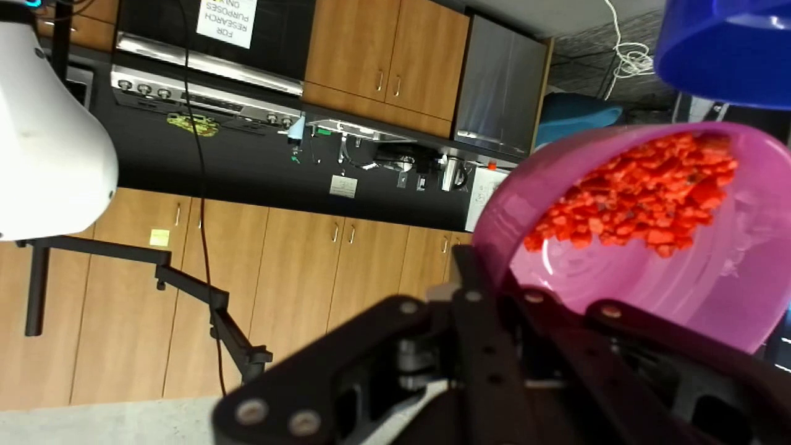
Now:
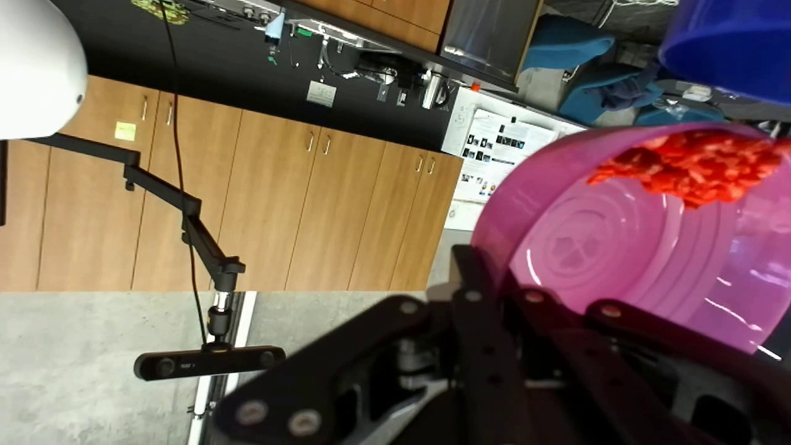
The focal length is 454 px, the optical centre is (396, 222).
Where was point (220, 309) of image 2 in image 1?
hidden
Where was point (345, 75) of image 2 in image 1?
[364, 167]
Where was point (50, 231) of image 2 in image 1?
[86, 341]
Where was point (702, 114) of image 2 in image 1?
hidden
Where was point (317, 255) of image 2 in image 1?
hidden
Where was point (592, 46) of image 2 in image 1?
[601, 116]
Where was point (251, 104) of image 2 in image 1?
[277, 201]
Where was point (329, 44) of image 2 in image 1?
[348, 140]
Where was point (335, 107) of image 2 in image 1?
[358, 198]
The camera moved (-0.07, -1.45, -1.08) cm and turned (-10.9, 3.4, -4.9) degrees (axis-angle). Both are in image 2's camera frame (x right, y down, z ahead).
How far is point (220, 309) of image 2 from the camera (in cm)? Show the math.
Same point in image 1: hidden, so can't triangulate
Estimated depth ≈ 55.2 cm
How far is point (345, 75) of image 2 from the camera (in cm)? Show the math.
Same point in image 1: (364, 167)
Lens distortion: small
With the camera's turn undone = (364, 167) rotated by (10.9, -3.4, 4.9) degrees = (344, 72)
Disparity in y = 72 - 75 = -3 px, too small to triangulate
Estimated depth ≈ 250.3 cm
